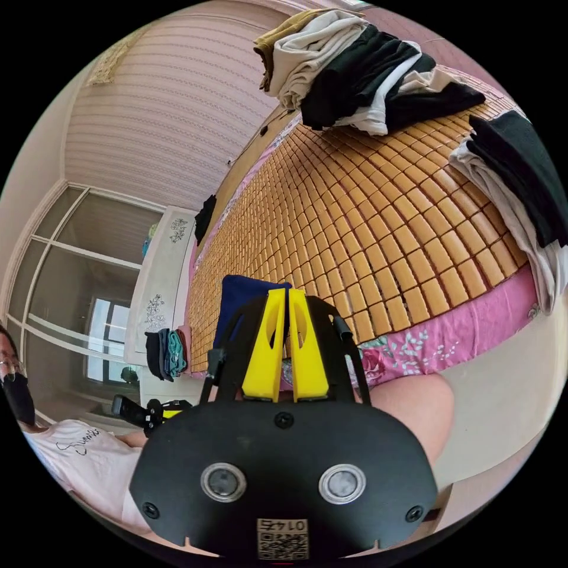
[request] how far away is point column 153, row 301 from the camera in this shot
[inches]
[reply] Maybe 51.2 in.
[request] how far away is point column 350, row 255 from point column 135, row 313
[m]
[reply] It's about 1.772 m.
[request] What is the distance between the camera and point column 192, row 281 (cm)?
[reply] Its depth is about 141.1 cm.
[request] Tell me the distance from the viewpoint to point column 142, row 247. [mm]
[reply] Approximately 1722 mm.
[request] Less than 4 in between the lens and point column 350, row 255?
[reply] Nope
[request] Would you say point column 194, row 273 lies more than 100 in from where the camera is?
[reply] Nope
